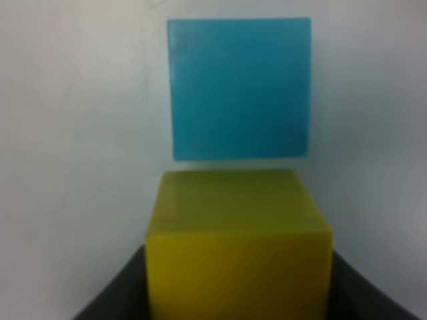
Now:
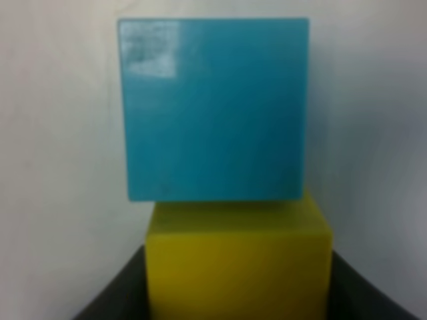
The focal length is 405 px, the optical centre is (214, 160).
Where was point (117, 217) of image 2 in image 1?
[151, 174]
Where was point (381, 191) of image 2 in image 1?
[373, 149]
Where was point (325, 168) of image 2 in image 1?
[325, 130]
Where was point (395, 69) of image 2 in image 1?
[382, 45]
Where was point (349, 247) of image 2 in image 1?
[347, 198]
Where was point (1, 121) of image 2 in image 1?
[52, 93]
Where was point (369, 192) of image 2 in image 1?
[362, 150]
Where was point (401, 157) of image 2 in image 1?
[388, 119]
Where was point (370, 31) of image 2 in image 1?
[361, 12]
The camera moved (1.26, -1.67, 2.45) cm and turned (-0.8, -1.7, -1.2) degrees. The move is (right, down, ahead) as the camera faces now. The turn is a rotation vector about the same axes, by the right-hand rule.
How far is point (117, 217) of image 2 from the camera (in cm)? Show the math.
In image 1: (151, 174)
Lens distortion: small
With the camera's turn undone = (151, 174) rotated by (0.8, 1.7, 1.2) degrees = (163, 167)
Disparity in y = 167 - 217 = -50 px
Pixels from centre = 167 - 160 = 7 px
Depth = (focal length * move down - pixels from centre * move ahead) / disparity = (405 * (-1.67) - 7 * 2.45) / (-50) = (-676.35 - 17.15) / (-50) = -693.5 / (-50) = 13.9 cm
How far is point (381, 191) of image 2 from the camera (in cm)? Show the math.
In image 1: (373, 149)
Lens distortion: small
With the camera's turn undone = (373, 149) rotated by (0.8, 1.7, 1.2) degrees = (387, 147)
Disparity in y = 147 - 191 = -44 px
Pixels from centre = 147 - 160 = -13 px
Depth = (focal length * move down - pixels from centre * move ahead) / disparity = (405 * (-1.67) - (-13) * 2.45) / (-44) = (-676.35 - (-31.85)) / (-44) = -644.5 / (-44) = 14.6 cm
